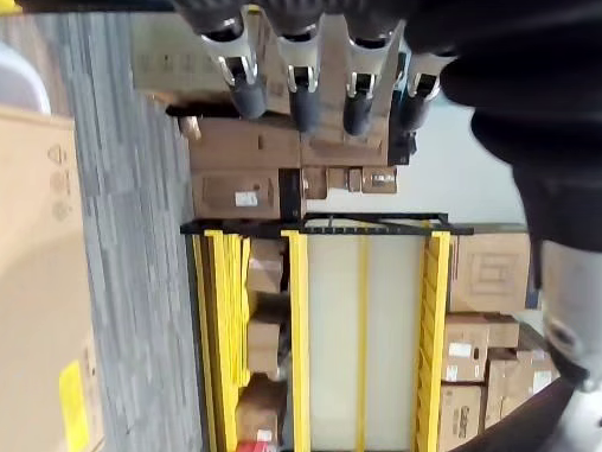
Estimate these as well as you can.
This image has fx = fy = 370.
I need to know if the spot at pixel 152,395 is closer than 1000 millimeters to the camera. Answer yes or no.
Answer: No
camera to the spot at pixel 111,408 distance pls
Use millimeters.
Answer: 1266 millimeters or so.
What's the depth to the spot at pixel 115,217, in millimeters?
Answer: It's about 1224 millimeters away.
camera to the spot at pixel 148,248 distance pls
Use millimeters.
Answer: It's 1421 millimeters away.
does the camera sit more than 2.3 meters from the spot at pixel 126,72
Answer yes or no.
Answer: No
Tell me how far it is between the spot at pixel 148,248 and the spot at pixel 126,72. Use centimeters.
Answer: About 62 centimeters.
